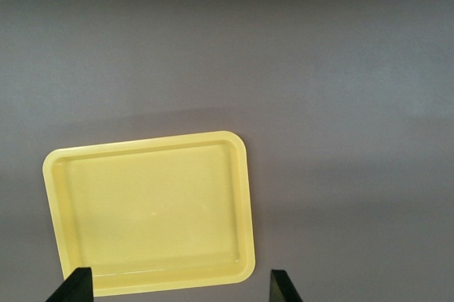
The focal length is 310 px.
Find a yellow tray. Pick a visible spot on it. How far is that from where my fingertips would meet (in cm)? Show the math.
Where the fingertips would meet: at (184, 276), depth ≈ 16.4 cm
Yellow tray: at (152, 212), depth ≈ 53.3 cm
Forward = object depth - fingertip depth = 53.3 - 16.4 = 36.9 cm
Right of the fingertips ≈ -8.0 cm
Down from the fingertips ≈ 2.1 cm
Straight-line distance = √(forward² + right² + down²) = √(36.9² + (-8.0)² + 2.1²) = 37.8 cm
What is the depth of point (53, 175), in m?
0.498
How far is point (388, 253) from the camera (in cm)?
54.5
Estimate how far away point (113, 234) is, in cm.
54.0
